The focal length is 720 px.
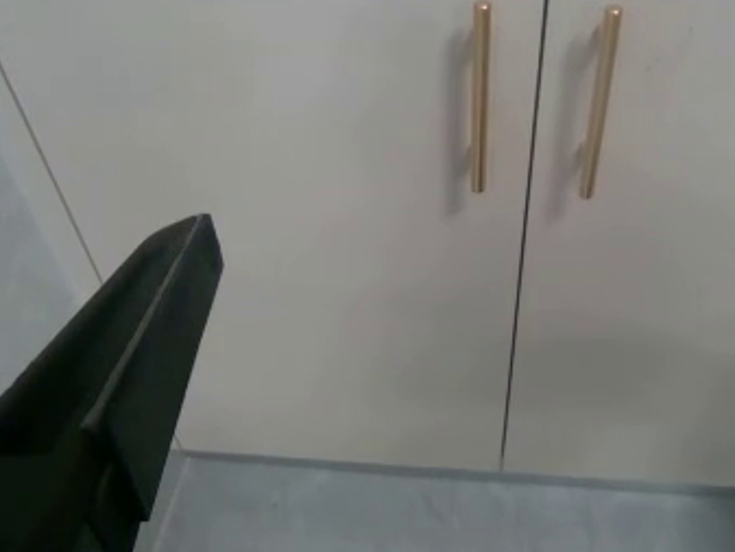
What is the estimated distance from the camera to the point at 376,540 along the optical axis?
896mm

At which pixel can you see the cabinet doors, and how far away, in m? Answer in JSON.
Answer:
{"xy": [544, 149], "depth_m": 0.511}

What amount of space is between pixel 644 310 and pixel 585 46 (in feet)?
0.880

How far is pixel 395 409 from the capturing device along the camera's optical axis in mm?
780

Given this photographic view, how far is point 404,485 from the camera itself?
0.939m

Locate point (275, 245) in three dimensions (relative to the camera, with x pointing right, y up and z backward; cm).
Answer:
(-7.9, 2.7, -62.5)

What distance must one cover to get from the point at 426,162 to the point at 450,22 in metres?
0.114

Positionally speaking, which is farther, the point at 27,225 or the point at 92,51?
the point at 27,225

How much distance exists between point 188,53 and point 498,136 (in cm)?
22.7

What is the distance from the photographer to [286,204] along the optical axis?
58.9cm

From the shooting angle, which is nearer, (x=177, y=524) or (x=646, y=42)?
(x=646, y=42)

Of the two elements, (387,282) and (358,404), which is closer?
(387,282)

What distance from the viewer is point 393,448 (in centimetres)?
83.7

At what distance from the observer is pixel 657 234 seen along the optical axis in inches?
21.66

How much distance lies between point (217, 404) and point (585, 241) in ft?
1.524

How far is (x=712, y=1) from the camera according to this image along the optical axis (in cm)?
41.1

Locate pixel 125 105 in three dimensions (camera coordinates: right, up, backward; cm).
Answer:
(-18.1, 12.8, -54.4)

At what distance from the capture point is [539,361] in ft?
2.259
